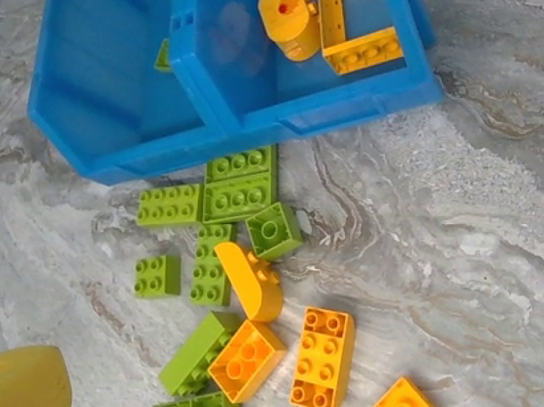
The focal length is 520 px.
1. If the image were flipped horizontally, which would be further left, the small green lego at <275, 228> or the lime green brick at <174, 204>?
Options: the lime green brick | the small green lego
the small green lego
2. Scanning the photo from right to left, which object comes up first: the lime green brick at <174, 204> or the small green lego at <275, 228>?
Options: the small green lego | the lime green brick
the small green lego
